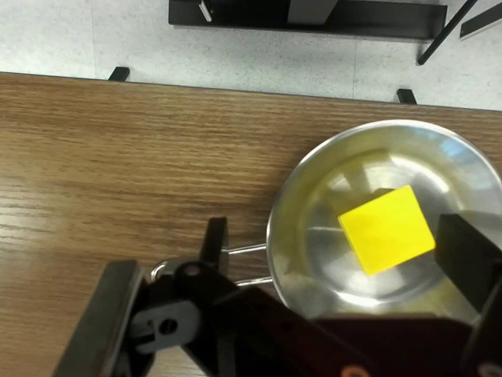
Before the grasp: does the yellow block fit within a 20 millimetres grip aperture?

No.

Depth reading at the pan?

220 millimetres.

what depth is the yellow block at

211 millimetres.

